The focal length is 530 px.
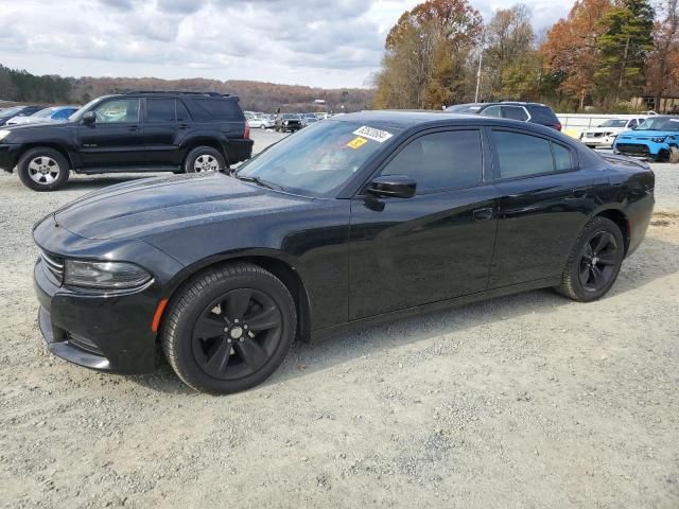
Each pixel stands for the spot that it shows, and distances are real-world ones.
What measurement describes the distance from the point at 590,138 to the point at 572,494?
78.2 feet

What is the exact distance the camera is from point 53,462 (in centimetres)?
247

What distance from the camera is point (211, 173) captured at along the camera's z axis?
14.3ft

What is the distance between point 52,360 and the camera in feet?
11.1

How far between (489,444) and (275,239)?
1.59 meters

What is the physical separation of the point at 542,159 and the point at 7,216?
700cm

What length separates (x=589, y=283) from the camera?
469cm

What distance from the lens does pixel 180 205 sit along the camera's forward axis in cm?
322

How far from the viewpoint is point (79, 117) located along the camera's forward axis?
9.56m

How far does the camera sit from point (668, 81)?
50.3m

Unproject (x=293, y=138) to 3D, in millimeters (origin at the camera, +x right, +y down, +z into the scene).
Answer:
(-378, -951, 4348)

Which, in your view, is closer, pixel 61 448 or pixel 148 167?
pixel 61 448

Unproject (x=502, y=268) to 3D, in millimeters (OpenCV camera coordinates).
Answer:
(1232, 108, 4020)

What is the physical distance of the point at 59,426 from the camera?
2732mm

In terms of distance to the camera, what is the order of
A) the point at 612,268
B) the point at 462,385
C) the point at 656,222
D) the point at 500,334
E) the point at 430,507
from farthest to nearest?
the point at 656,222 > the point at 612,268 > the point at 500,334 > the point at 462,385 > the point at 430,507

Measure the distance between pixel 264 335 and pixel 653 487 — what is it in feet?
6.90

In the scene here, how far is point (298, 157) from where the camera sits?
393 centimetres

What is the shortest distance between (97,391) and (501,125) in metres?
3.34

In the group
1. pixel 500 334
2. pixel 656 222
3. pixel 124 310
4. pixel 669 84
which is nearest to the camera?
pixel 124 310

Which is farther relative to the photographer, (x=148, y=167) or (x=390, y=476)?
(x=148, y=167)

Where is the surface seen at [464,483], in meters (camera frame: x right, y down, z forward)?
(0.57, 1.04, 2.42)

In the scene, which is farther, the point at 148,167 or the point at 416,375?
the point at 148,167

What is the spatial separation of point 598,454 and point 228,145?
9.12m
